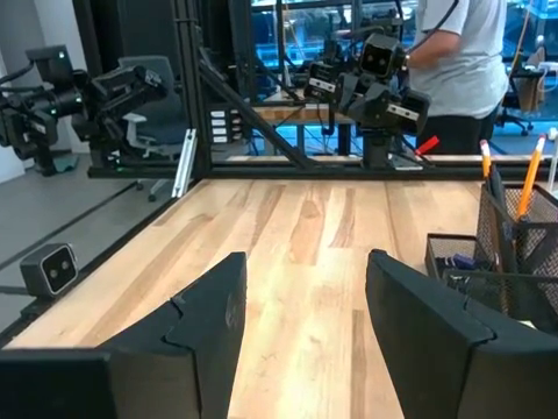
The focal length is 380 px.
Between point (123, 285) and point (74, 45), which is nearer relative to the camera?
point (123, 285)

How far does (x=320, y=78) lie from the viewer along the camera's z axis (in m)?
0.57

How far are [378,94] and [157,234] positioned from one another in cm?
38.0

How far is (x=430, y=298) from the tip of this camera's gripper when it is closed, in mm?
39

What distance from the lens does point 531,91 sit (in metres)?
3.79

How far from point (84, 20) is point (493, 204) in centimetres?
454.7

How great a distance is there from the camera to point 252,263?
1.539ft

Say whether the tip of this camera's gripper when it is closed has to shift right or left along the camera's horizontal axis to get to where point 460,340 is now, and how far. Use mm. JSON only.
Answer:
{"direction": "right", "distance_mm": 21}

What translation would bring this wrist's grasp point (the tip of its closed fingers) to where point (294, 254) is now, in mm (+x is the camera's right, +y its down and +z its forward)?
(10, 39, 377)

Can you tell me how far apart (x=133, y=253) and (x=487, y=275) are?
1.384 ft

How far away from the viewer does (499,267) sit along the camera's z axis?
356 mm

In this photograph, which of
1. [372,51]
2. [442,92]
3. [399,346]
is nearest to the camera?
[399,346]

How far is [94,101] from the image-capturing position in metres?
0.79

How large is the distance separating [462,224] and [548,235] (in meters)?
0.23

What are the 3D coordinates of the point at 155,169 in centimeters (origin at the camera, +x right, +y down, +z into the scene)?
(-27.2, -8.8, 82.9)

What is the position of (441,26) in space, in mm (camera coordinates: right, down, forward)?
(481, -543, 1113)

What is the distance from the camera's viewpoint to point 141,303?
15.73 inches

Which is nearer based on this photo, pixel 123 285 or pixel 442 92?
pixel 123 285

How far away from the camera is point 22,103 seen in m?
0.64

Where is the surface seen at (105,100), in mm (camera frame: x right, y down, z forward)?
(-371, -232, 800)

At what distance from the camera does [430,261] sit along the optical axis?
1.361ft

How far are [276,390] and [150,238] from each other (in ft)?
1.10

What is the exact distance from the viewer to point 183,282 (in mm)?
435

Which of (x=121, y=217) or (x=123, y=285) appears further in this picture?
(x=121, y=217)

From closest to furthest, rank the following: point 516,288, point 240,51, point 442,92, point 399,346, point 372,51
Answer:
1. point 399,346
2. point 516,288
3. point 372,51
4. point 442,92
5. point 240,51

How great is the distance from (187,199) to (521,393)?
67.5 centimetres

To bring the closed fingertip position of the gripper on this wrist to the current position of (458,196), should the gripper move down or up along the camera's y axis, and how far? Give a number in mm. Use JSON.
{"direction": "up", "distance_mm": 41}
